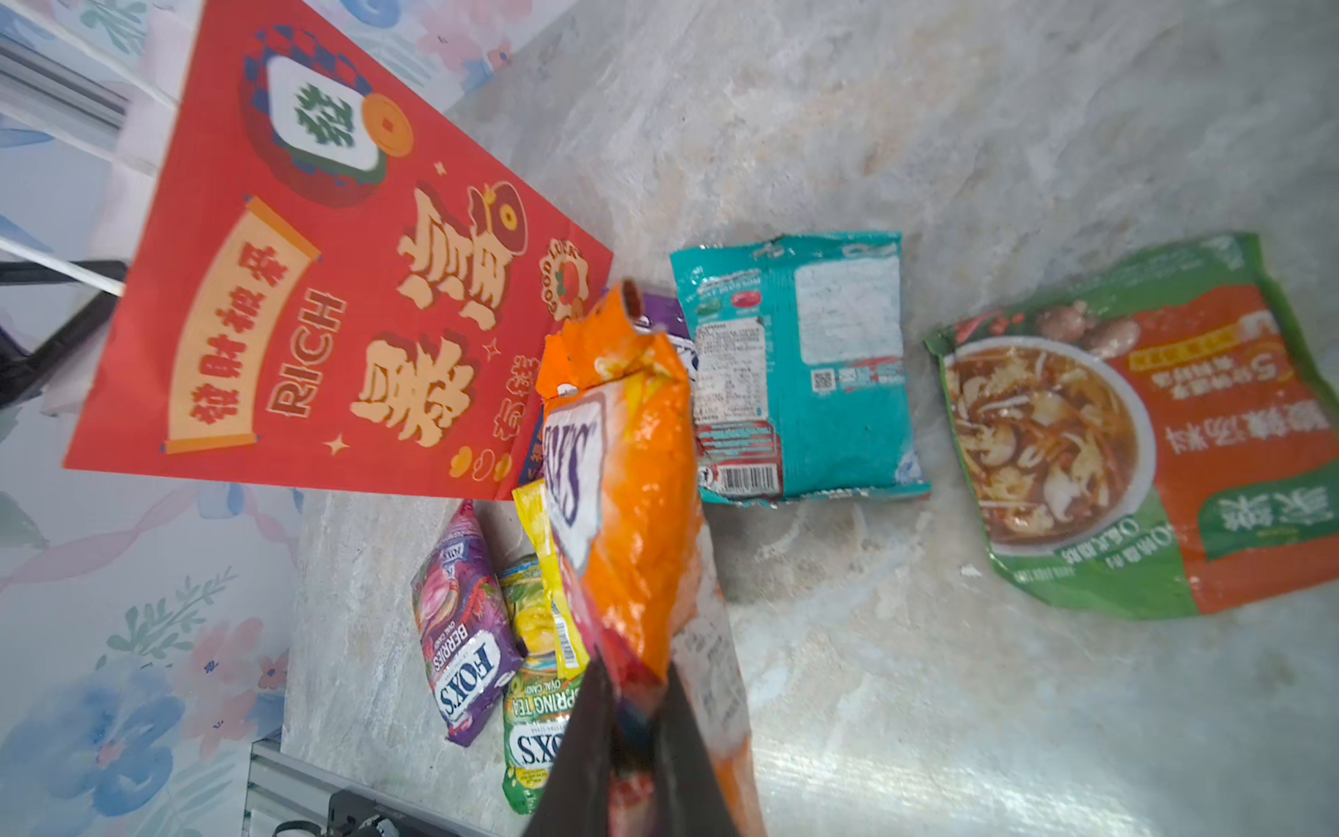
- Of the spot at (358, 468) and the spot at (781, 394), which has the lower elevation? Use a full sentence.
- The one that's lower is the spot at (781, 394).
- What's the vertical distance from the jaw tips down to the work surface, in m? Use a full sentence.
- The tool tip's height over the work surface is 0.217 m.
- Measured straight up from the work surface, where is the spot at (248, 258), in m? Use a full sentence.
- Relative to the work surface, the height of the spot at (248, 258) is 0.236 m.
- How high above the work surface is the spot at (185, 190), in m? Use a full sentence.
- Relative to the work surface, the height of the spot at (185, 190) is 0.260 m.
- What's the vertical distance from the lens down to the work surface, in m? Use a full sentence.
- The lens's height over the work surface is 0.303 m.
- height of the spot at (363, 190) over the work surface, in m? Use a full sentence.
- Measured up from the work surface, the spot at (363, 190) is at 0.201 m.
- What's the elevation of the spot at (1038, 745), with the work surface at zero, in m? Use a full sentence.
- The spot at (1038, 745) is 0.000 m above the work surface.
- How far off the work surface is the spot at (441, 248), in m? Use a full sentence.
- Measured up from the work surface, the spot at (441, 248) is at 0.156 m.
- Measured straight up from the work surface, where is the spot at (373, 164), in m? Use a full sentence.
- The spot at (373, 164) is 0.200 m above the work surface.
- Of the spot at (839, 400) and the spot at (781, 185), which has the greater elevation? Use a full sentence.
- Of the spot at (839, 400) and the spot at (781, 185), the spot at (839, 400) is higher.
